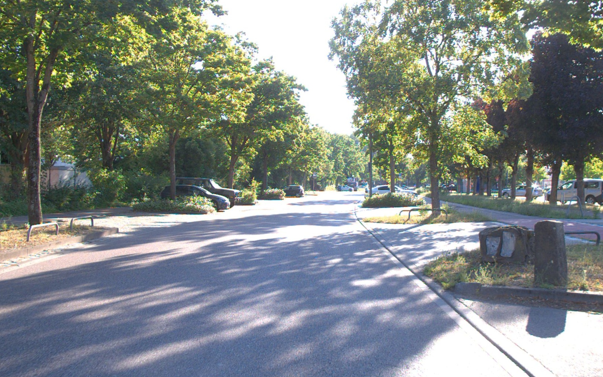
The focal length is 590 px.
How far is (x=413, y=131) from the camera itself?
23679 millimetres

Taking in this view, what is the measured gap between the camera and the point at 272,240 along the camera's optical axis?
15.4 meters

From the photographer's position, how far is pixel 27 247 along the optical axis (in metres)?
12.9

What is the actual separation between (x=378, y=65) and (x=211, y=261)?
15.6m

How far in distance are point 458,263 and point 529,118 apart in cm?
2588

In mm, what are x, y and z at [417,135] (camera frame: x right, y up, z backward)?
(4698, 2047, -23642)

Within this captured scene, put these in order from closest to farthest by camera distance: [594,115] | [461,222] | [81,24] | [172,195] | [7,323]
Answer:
[7,323], [81,24], [461,222], [594,115], [172,195]

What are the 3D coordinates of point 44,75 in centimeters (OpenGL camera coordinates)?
(-775, 324, -1794)

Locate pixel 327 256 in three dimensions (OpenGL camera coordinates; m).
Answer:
(0.52, -1.32, -12.05)

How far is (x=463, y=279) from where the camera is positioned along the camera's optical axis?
8566 mm

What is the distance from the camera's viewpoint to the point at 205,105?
29.4m

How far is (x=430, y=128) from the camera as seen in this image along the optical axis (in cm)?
2267

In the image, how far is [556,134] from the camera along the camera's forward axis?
3269 cm

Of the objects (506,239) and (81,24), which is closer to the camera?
(506,239)

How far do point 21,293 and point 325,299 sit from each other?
14.1 ft

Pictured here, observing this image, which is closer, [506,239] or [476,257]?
[506,239]

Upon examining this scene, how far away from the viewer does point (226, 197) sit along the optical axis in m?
36.1

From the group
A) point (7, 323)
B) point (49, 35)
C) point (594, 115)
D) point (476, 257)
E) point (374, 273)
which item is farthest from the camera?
point (594, 115)

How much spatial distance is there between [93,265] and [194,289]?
3644 mm

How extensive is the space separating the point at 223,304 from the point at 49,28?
1405 centimetres

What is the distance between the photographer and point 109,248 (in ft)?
46.2

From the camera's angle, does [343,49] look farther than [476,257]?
Yes

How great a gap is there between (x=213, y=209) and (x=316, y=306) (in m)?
26.4
